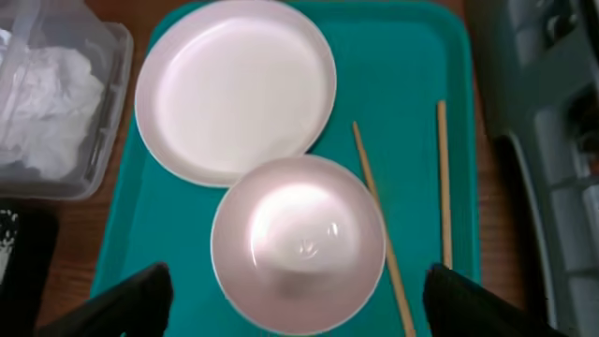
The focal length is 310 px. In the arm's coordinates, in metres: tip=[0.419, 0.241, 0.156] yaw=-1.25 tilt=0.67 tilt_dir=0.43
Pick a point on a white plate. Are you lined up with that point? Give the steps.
White plate: pixel (238, 80)
Going straight down, the gripper lands at: (314, 256)
Gap right in the image ≈ -0.073 m
Gap up in the image ≈ 0.163 m
Image right, in the arm's axes = (cos(yaw), sin(yaw)) = (cos(-1.25), sin(-1.25)) = (0.315, -0.949)
Image up, in the arm's axes = (-sin(yaw), cos(yaw)) = (0.949, 0.315)
Move = gap right × image right + gap up × image up = -0.073 × (0.315, -0.949) + 0.163 × (0.949, 0.315) = (0.132, 0.121) m
Goal = tip + move = (0.419, 0.241) + (0.132, 0.121) = (0.551, 0.362) m
Distance to move = √(0.132² + 0.121²) = 0.179 m
Lined up (within 0.02 m)? 0.179 ≥ 0.02, so no
